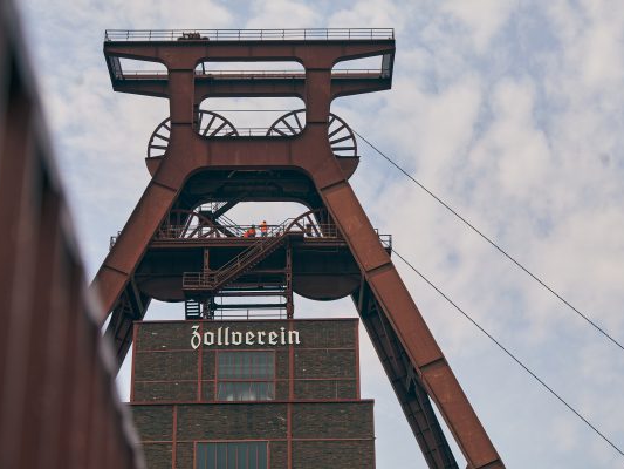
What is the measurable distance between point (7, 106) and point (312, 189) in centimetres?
3849

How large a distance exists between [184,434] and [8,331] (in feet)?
111

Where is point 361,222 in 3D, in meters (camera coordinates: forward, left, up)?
(40.24, -1.71, 0.43)

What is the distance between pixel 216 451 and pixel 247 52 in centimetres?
1441

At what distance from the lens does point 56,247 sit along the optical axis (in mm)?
5627

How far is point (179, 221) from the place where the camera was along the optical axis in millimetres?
42710

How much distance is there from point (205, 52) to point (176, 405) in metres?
12.9

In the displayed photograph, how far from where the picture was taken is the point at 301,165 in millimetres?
41627

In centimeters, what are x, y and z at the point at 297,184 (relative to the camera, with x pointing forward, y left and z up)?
(4357, 53, 187)

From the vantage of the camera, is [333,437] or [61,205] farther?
[333,437]

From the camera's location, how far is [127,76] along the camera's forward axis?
1721 inches

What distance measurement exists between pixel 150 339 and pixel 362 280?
26.2 ft

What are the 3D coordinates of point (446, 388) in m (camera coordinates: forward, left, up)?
(36.45, -4.24, -4.84)

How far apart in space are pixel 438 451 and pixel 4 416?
122ft

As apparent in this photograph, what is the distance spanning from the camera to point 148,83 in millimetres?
43560

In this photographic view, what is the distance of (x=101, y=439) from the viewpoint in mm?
7127

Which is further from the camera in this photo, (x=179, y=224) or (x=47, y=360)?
(x=179, y=224)

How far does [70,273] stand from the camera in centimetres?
596

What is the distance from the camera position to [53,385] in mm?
5494

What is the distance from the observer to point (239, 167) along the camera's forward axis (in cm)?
4182

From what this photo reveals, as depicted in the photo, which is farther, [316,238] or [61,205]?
[316,238]
